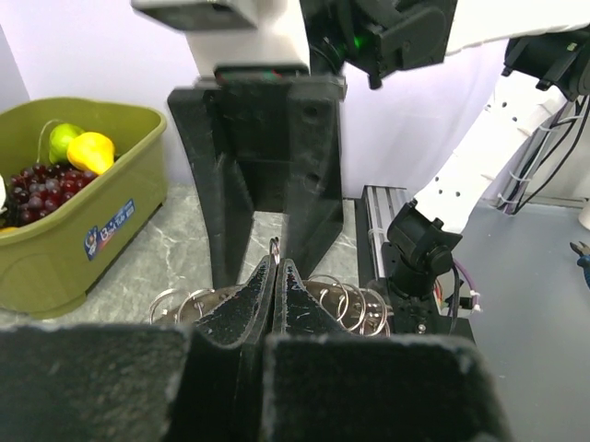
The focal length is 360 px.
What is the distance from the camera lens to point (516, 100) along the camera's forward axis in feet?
1.280

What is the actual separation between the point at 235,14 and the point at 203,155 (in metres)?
0.069

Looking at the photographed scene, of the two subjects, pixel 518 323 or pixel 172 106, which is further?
pixel 518 323

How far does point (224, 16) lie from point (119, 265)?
525 millimetres

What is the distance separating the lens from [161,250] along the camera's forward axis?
2.000 feet

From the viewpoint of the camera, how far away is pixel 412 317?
1.699 feet

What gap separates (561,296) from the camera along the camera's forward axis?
0.577 meters

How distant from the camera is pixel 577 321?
1.762ft

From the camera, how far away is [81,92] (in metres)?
0.717

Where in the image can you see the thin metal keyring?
(273,246)

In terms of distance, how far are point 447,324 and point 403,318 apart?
0.063 m

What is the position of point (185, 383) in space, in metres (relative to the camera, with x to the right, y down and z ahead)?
(-0.011, 0.016, 0.036)

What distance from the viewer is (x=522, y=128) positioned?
1.293 feet

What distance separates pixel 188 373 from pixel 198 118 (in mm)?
158

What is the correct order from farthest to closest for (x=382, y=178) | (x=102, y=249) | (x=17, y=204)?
(x=382, y=178)
(x=17, y=204)
(x=102, y=249)

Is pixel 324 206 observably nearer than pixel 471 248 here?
Yes

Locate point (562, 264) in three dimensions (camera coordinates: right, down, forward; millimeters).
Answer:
(478, 74, 634)

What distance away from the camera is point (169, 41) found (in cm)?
64.6
